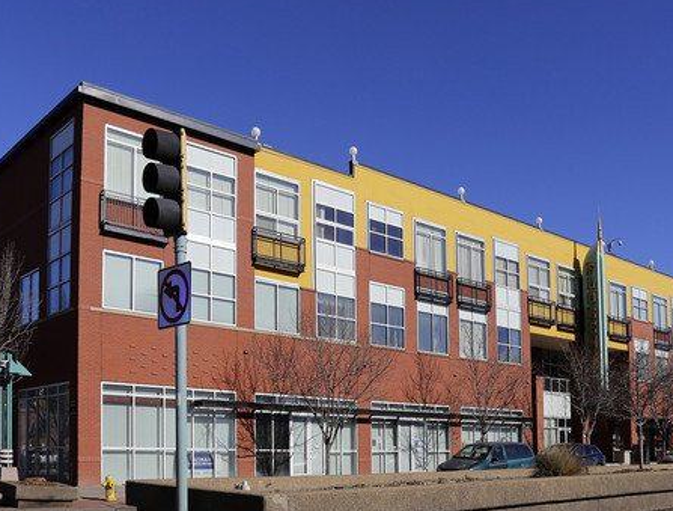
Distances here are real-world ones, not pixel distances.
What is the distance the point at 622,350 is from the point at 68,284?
130ft

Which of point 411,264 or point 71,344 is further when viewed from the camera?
point 411,264

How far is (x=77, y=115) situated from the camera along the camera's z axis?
101 ft

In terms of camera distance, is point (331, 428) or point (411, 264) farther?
point (411, 264)

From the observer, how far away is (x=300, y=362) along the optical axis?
34559 mm

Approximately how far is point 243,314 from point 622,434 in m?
33.9

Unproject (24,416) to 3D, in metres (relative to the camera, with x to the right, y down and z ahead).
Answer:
(-11.80, 6.13, 33.05)

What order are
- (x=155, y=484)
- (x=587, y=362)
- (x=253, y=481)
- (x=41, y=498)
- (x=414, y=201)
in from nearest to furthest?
(x=155, y=484)
(x=253, y=481)
(x=41, y=498)
(x=414, y=201)
(x=587, y=362)

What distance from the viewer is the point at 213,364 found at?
106ft

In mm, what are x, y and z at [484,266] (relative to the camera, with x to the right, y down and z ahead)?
(8095, 578, 46311)

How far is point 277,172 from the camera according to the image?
35.9m

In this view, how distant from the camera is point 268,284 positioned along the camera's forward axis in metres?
34.8

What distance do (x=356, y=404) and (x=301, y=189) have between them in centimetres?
954

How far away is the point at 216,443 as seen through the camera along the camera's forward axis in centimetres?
3214

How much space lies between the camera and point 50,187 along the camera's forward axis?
108 feet

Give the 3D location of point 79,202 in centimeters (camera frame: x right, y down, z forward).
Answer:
(-874, -178, 2977)

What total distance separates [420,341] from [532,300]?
35.4 feet

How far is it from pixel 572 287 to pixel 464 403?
47.7 feet

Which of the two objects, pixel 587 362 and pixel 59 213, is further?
pixel 587 362

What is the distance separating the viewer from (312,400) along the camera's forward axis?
112 feet

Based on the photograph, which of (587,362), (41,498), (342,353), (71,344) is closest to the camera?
(41,498)

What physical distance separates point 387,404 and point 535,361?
18649 millimetres

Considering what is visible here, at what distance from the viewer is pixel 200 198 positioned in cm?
3289
